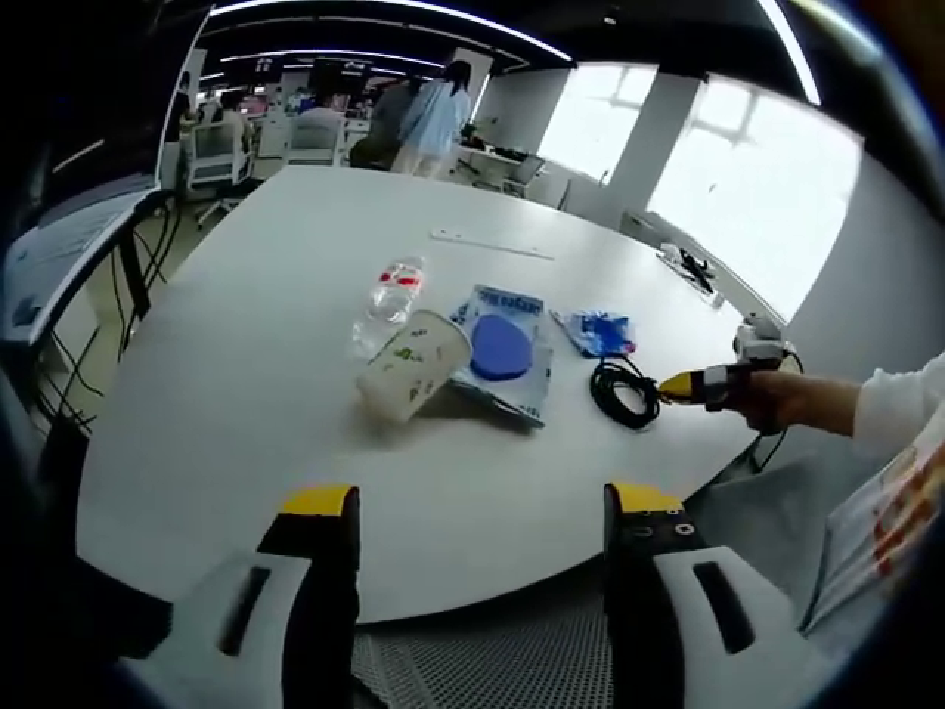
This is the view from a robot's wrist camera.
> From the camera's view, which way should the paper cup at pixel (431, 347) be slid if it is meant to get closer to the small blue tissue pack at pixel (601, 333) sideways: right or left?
right
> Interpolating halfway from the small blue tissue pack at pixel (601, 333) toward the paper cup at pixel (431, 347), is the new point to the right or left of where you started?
left
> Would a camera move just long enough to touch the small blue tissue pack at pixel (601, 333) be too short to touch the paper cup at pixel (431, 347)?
no
